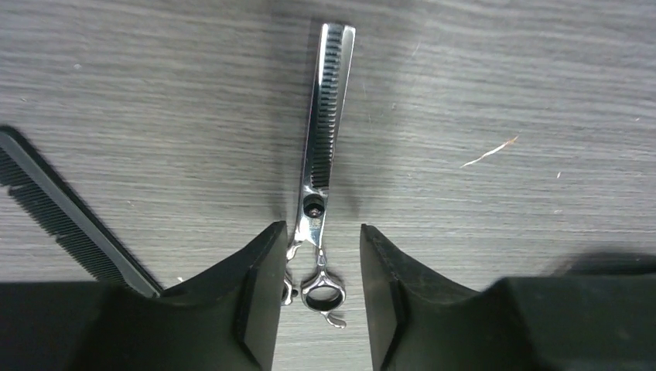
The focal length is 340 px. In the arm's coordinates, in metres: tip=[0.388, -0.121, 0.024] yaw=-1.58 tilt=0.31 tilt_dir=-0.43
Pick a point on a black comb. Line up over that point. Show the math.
Black comb: at (39, 189)
Spot straight below the gripper: (319, 219)
Offset right in the image ≈ -0.111 m
Offset up in the image ≈ 0.023 m
Image right, in the arm's axes = (cos(yaw), sin(yaw)) = (cos(-1.58), sin(-1.58)) = (-0.009, -1.000)
Image up, in the arm's axes = (-sin(yaw), cos(yaw)) = (1.000, -0.009)
Move = offset right × image right + offset up × image up = -0.111 × (-0.009, -1.000) + 0.023 × (1.000, -0.009) = (0.024, 0.111) m
Goal = tip + move = (0.388, -0.121) + (0.024, 0.111) = (0.412, -0.010) m
Distance to move = √(0.024² + 0.111²) = 0.114 m
Already lined up (within 0.02 m)? 0.114 ≥ 0.02, so no
